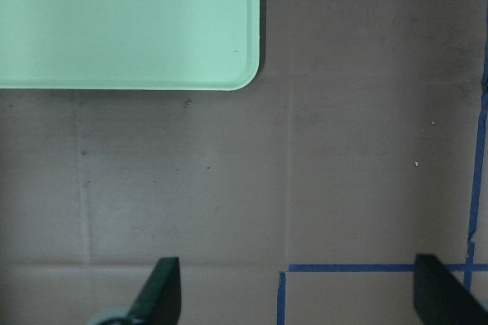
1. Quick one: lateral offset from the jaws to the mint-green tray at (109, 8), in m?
0.191 m to the left
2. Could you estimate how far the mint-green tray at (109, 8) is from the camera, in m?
0.431 m
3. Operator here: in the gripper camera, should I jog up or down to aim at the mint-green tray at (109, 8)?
up
